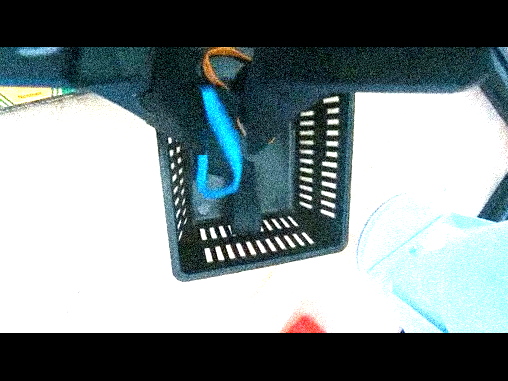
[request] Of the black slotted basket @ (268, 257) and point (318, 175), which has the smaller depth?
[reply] black slotted basket @ (268, 257)
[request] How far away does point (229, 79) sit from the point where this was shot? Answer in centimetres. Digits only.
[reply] 17.6
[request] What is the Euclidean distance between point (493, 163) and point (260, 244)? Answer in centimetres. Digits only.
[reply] 28.4
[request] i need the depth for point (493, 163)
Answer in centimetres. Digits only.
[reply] 27.9
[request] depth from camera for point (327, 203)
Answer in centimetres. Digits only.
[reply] 18.6
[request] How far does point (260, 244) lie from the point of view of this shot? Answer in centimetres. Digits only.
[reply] 18.0
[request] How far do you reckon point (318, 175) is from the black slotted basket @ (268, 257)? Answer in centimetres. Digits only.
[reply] 6.8
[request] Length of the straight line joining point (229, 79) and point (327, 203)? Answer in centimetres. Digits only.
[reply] 11.1
